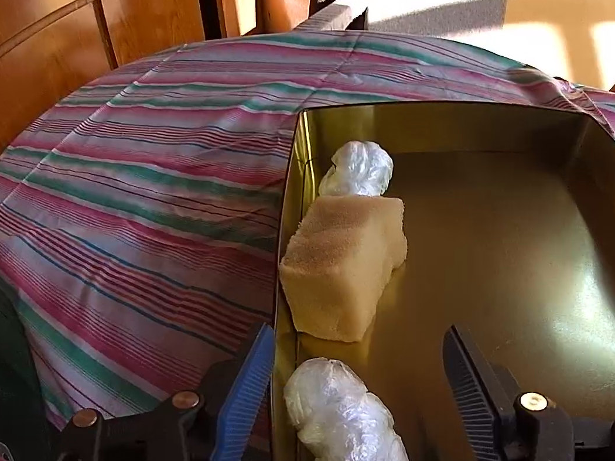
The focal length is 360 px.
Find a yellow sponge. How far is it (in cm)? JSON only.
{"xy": [348, 243], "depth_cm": 17.7}
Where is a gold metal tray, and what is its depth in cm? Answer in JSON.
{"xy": [543, 243], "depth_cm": 24.6}
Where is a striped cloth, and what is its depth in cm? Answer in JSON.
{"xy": [126, 222], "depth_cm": 26.5}
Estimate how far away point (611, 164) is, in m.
0.261
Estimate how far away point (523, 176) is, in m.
0.296
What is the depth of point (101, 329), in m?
0.198
